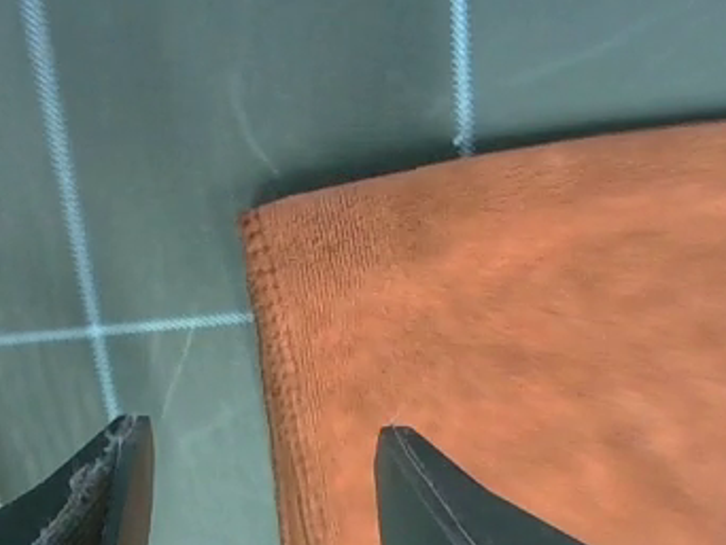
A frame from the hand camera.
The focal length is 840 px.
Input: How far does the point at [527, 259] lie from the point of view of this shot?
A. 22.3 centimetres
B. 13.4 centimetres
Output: A
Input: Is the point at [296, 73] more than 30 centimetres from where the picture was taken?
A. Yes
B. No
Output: B
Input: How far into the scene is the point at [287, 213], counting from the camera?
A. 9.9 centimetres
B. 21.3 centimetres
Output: B
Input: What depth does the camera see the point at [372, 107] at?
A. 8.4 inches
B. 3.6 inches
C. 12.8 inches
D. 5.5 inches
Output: A
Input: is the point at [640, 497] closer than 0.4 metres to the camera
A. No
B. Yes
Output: B
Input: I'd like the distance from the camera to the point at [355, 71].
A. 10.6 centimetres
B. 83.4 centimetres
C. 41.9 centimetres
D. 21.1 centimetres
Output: D
